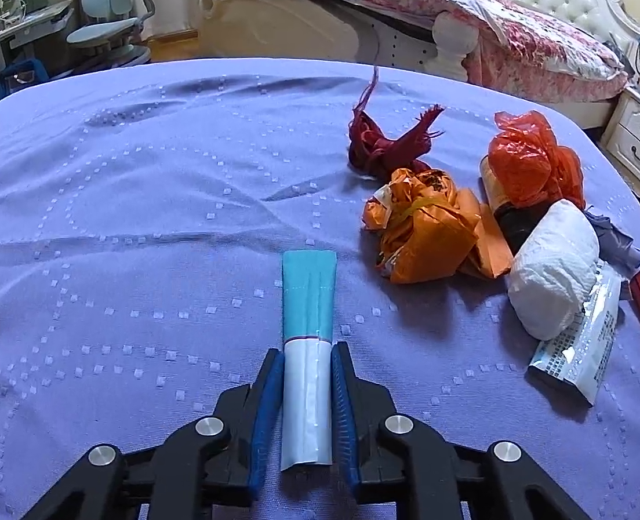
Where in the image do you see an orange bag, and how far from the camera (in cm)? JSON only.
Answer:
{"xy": [424, 241], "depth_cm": 12.9}

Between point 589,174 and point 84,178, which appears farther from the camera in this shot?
point 589,174

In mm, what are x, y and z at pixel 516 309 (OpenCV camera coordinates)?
(85, 21, 136)

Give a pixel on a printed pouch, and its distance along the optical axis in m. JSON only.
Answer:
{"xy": [579, 345], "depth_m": 0.119}

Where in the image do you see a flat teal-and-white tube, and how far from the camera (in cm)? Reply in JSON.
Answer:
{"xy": [309, 299], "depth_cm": 13.2}

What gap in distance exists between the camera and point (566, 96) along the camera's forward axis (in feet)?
3.138

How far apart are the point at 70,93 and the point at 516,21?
40.69 inches

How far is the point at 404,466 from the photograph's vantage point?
0.218 ft

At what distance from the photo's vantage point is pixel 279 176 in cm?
19.3

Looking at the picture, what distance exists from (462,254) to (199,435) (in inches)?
4.40

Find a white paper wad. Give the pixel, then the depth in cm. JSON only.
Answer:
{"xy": [557, 266], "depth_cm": 12.0}

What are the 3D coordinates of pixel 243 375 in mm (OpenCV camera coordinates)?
(-27, 41, 119)

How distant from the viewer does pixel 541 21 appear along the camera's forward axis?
1.207 m

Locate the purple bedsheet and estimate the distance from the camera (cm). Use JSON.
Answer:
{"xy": [98, 228], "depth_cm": 15.6}

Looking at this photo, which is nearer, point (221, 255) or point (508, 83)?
point (221, 255)

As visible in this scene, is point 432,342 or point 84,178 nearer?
point 432,342

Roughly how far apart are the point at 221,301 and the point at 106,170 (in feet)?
0.420

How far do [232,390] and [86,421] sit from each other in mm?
62

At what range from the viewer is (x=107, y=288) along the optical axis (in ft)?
0.443

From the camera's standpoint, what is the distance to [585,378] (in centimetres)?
11.0

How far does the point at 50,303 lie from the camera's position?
0.125m

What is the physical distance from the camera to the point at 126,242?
0.153m

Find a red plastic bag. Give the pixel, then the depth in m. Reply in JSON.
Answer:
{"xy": [530, 163], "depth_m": 0.148}
